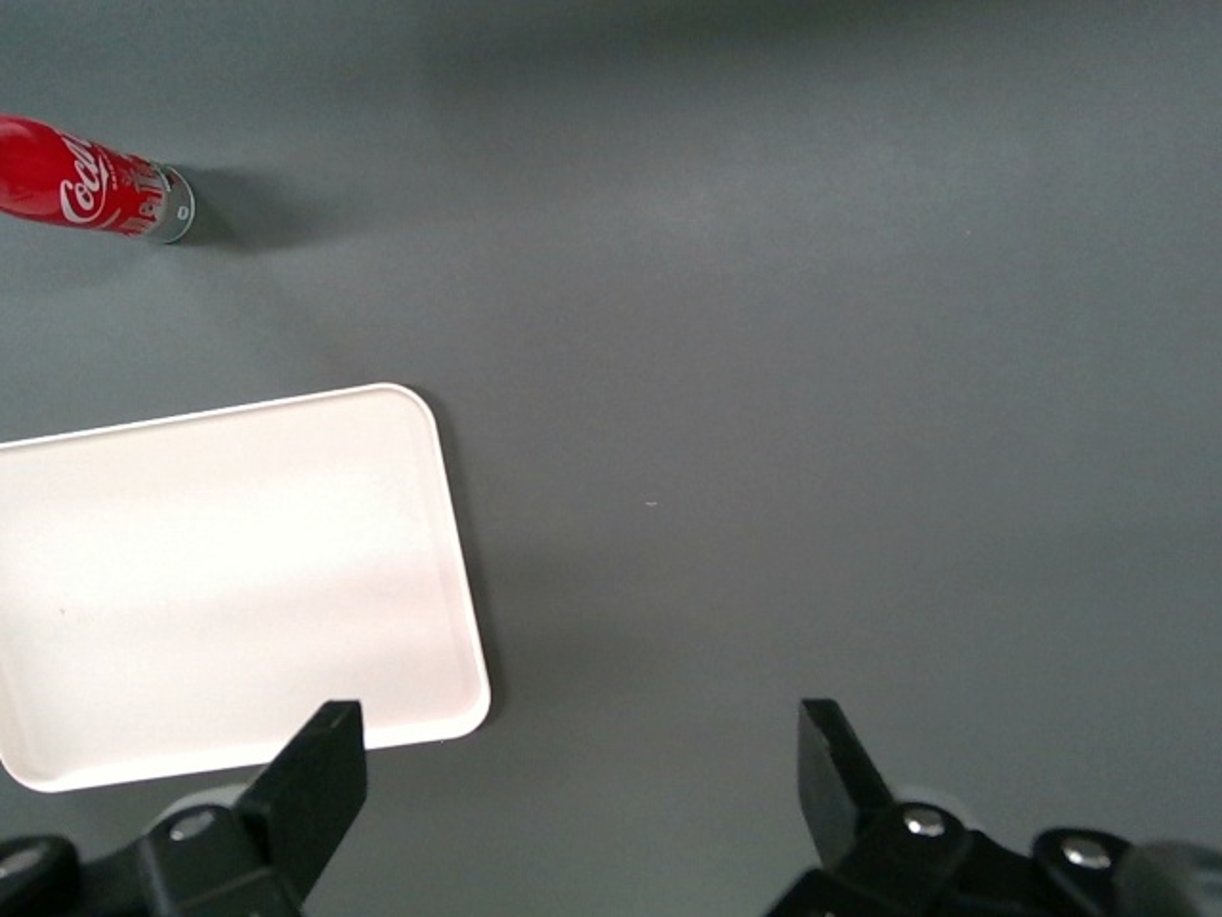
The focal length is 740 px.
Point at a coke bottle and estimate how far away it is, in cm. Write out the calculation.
Pixel: (86, 201)
Edge pixels: (82, 228), (103, 146)
Size in pixels = sqrt((103 - 82)^2 + (228 - 146)^2) = 85 px
Real size: about 4.9 cm
Distance from the camera = focal length * real size / size in pixels = 740 * 4.9 / 85 = 42.7 cm
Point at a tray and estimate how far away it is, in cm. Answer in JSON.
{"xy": [231, 575], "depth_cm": 53.7}
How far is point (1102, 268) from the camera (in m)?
0.498
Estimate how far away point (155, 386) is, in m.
0.516
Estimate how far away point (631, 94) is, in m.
0.481
